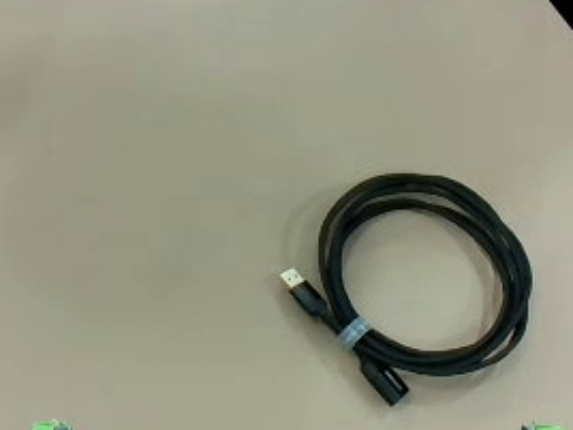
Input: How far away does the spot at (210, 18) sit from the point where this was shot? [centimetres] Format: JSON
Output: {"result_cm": 60.0}
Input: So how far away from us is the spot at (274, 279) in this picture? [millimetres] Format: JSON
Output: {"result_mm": 496}
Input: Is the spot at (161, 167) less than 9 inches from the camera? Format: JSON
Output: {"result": false}
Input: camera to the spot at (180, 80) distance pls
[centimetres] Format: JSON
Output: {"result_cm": 56.4}
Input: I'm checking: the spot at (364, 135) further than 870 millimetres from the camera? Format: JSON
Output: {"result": false}
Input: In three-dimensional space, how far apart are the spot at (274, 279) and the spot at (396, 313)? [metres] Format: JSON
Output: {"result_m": 0.082}
